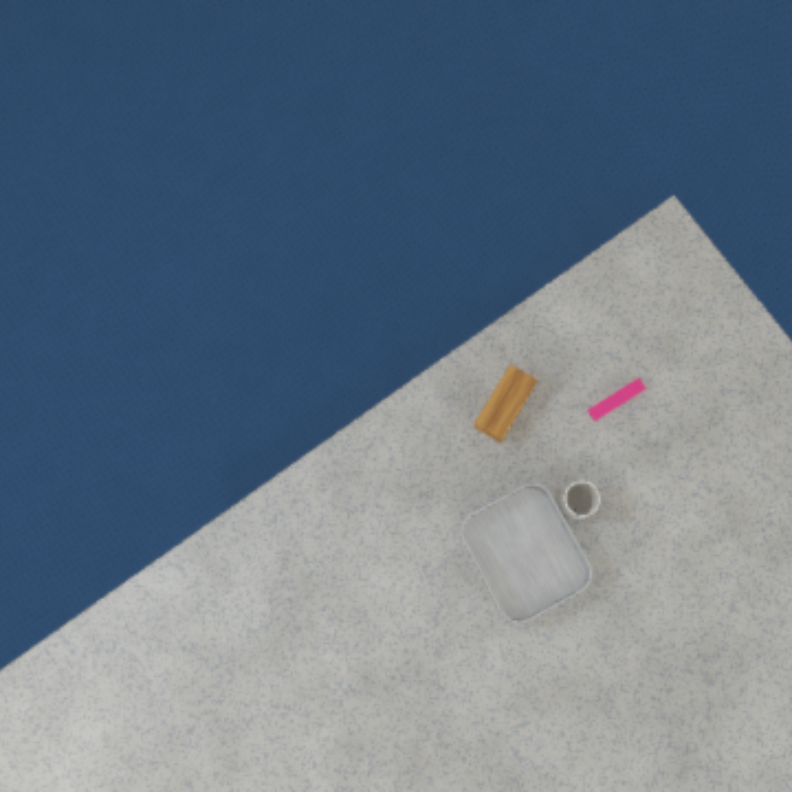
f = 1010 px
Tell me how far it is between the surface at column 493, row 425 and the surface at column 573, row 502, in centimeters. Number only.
11.5
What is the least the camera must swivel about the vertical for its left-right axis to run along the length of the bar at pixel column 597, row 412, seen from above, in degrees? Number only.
32
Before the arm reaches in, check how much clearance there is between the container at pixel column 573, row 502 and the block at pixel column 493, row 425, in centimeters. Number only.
8.0
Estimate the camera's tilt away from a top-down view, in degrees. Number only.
11
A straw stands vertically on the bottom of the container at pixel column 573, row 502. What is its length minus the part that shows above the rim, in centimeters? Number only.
4.2
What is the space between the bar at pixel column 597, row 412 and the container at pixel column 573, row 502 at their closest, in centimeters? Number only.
6.9
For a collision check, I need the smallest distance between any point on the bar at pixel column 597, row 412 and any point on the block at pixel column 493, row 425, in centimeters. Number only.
5.9
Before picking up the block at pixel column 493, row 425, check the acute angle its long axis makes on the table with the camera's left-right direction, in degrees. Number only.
58
